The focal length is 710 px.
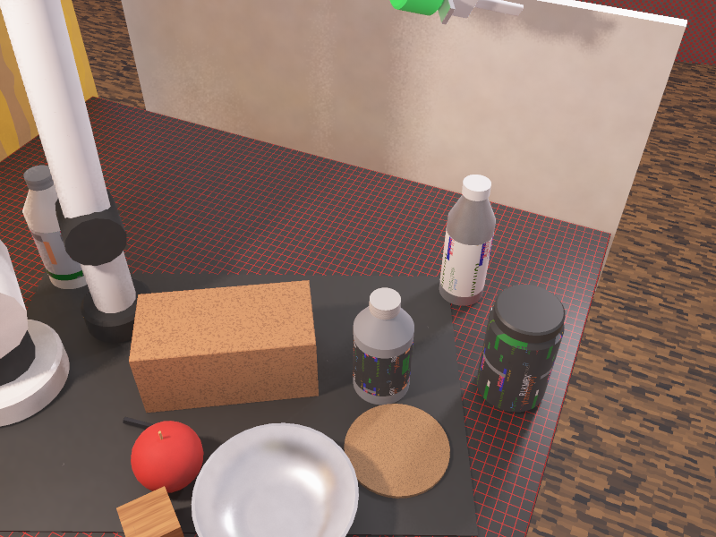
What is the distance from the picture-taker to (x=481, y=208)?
0.755 meters

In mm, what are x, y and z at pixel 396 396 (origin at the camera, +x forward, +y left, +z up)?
(733, -40, -133)

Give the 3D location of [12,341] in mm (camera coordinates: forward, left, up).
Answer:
(664, 325, -69)

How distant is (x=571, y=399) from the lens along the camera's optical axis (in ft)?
6.122

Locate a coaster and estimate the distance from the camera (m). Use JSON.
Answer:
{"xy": [397, 450], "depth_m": 0.694}

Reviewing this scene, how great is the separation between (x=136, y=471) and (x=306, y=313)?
21.7 centimetres

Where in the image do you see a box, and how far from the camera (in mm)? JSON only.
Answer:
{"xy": [224, 345], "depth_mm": 684}

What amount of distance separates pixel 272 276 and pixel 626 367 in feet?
4.560

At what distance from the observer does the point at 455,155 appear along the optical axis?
1139 millimetres

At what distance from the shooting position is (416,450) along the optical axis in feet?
2.277

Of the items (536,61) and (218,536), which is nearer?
(218,536)

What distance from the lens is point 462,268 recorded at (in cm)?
80.1

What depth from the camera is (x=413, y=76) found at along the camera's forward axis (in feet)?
3.535

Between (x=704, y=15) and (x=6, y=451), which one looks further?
(x=704, y=15)

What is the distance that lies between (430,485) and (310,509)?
0.116 metres

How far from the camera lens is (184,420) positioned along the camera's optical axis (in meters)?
0.723

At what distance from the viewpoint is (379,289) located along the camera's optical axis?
0.680 metres

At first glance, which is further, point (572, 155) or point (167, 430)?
point (572, 155)

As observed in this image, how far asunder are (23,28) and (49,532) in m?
0.436
